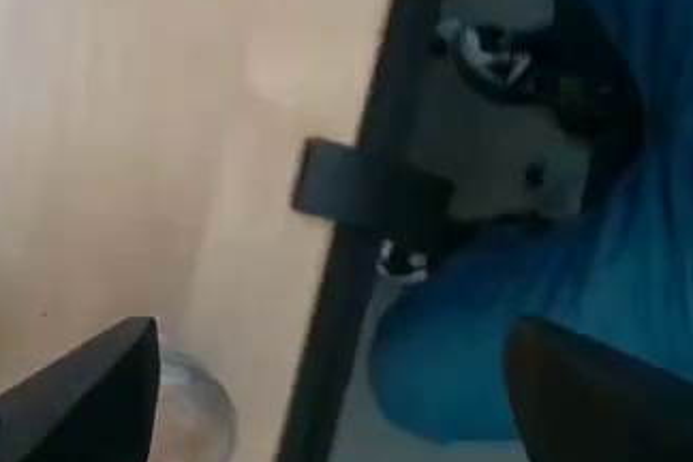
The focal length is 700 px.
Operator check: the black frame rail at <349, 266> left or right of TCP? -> My answer: right.
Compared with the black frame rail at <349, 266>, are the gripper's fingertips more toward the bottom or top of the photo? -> The gripper's fingertips are closer to the bottom edge than the black frame rail at <349, 266>.
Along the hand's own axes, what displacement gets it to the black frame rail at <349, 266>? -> Move the gripper 21 mm to the right, 39 mm down and 127 mm forward.
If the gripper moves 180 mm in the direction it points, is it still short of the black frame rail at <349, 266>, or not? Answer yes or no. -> No
